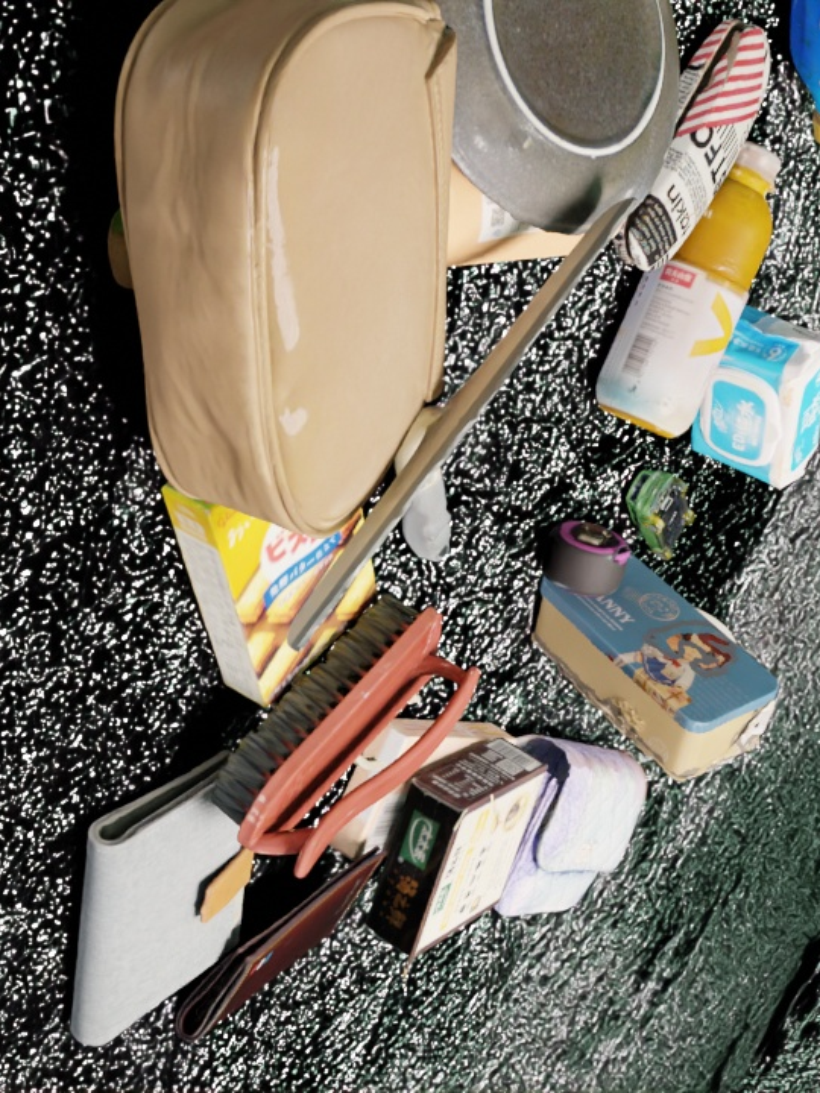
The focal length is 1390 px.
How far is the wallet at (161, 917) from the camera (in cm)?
69.6
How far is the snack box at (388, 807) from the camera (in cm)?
90.6
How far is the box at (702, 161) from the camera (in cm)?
83.2
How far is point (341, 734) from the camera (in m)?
0.657
